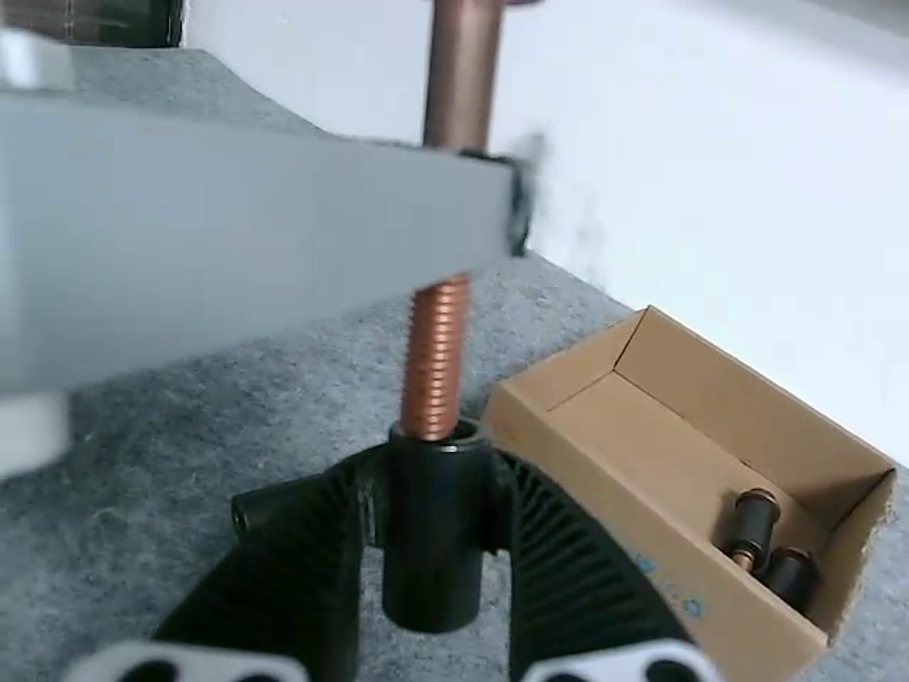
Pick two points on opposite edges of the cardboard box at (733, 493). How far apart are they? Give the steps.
Physical size ≈ 16.2 cm
Edge pixels: (585, 341), (847, 610)
Size in pixels = √((847 − 585)² + (610 − 341)²) = 376 px
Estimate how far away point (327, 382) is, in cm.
31.7
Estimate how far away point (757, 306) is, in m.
0.440
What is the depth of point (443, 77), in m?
0.096
